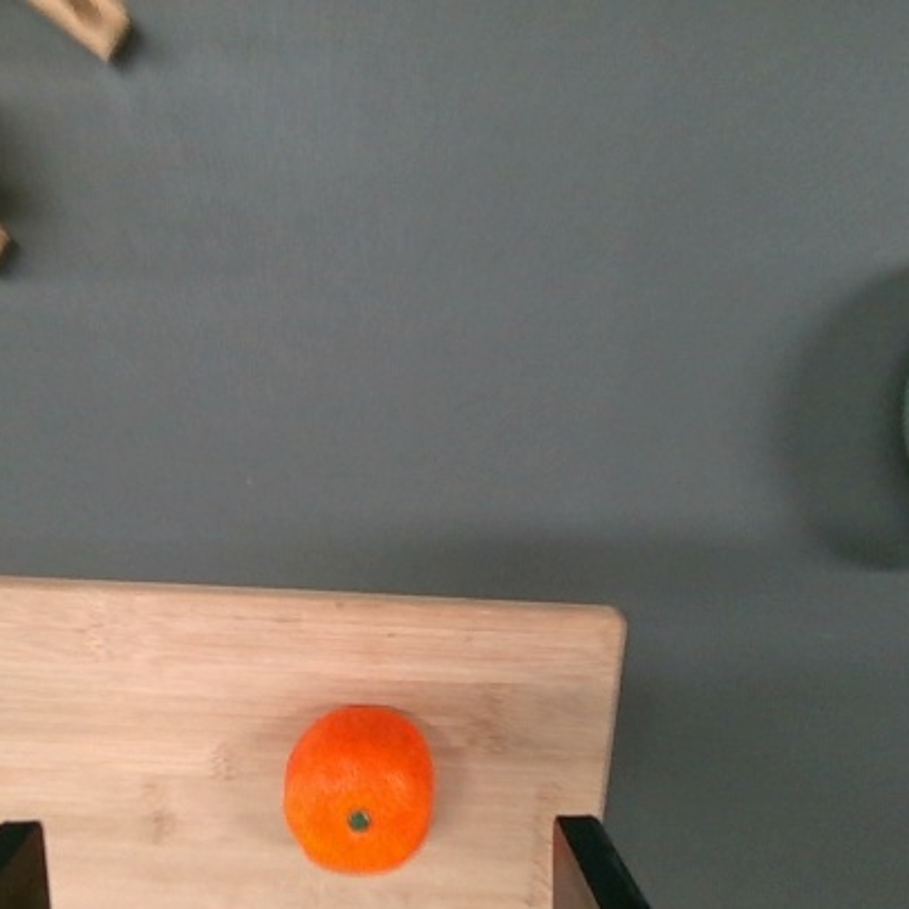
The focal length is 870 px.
<question>Looking at this photo, what's the depth of the orange at <361, 789>? Roughly is fine. Reply in plain English.</question>
<answer>From where the picture was taken, the orange at <361, 789> is about 357 millimetres away.</answer>
<question>For a two-finger grasp, how wide is the orange at <361, 789>? Roughly is fine. Reply in plain English.</question>
<answer>The breadth of the orange at <361, 789> is about 64 millimetres.</answer>
